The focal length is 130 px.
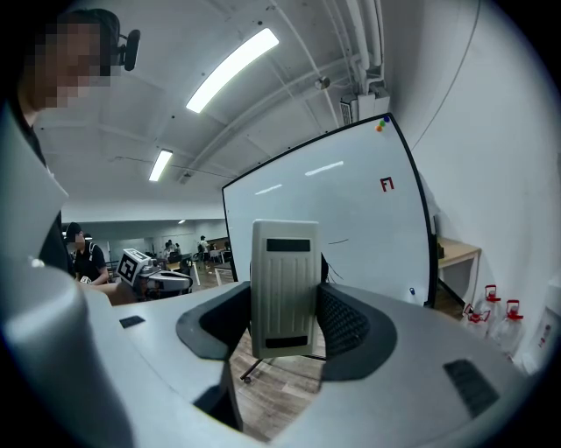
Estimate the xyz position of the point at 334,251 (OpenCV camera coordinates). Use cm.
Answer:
(25.0, 14.8, 59.7)

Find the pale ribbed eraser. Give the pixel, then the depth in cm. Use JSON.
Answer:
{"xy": [285, 263], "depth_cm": 9.2}

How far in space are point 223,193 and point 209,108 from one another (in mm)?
2216

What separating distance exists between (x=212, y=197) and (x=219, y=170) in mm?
1575

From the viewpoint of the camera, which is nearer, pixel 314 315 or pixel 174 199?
pixel 314 315

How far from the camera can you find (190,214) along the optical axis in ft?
14.311

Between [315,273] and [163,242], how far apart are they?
19.950 feet

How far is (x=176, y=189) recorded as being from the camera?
3866mm

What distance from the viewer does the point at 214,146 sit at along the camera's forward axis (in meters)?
2.866

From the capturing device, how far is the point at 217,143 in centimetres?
280.4

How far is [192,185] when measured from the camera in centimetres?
431.8

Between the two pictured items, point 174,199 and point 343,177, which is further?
point 174,199

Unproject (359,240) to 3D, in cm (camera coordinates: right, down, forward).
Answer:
(34.7, 8.8, 53.7)

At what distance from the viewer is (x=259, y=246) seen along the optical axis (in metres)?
0.093

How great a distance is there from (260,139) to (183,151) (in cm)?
203.4

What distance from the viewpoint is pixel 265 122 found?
2543 mm

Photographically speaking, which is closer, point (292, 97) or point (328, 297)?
point (328, 297)

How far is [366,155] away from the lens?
50.5 centimetres
